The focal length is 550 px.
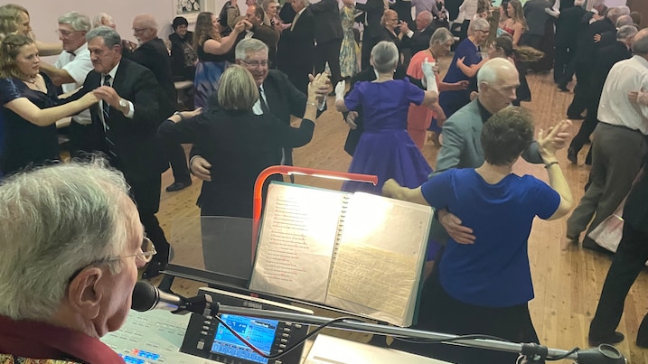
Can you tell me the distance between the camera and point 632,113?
3920 millimetres

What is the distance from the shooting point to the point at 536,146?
2.42 metres

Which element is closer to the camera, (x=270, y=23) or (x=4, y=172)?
(x=4, y=172)

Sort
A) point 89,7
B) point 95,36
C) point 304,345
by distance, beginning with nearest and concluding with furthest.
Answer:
point 304,345
point 95,36
point 89,7

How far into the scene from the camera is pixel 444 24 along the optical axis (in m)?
10.5

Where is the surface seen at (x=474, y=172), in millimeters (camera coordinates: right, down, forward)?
(566, -38, 2074)

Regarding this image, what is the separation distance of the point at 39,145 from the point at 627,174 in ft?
13.0

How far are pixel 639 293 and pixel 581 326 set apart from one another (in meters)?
0.72

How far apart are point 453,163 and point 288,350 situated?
1433 mm

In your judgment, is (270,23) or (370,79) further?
(270,23)

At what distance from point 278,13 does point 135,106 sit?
19.3ft

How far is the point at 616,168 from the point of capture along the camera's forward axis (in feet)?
13.1

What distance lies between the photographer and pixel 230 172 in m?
2.86

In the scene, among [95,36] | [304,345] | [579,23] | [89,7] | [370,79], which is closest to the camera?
[304,345]

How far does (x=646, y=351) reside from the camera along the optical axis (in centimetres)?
312

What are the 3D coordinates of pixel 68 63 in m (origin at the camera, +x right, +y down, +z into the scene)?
(-1.91, -0.88, 4.14)

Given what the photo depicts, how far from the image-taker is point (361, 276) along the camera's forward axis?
177cm

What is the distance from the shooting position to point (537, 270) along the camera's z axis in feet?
12.9

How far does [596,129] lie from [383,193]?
9.16 feet

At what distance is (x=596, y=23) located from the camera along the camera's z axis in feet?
25.7

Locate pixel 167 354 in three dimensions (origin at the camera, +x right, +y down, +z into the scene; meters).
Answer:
(-0.46, 0.51, 1.65)

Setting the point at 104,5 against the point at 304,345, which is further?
the point at 104,5

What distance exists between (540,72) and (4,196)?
37.3 ft
